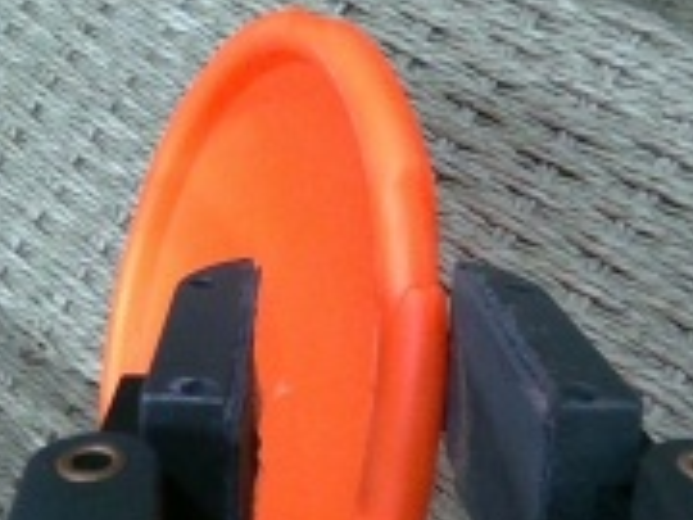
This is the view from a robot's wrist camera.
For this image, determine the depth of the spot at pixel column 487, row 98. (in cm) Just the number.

23.4

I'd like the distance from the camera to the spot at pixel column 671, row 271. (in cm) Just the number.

21.4

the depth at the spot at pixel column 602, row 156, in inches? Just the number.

8.8

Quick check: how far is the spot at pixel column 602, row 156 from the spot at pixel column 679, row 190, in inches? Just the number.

0.8

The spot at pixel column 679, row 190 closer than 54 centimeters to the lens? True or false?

true

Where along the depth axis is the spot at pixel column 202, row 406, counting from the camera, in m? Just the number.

0.074

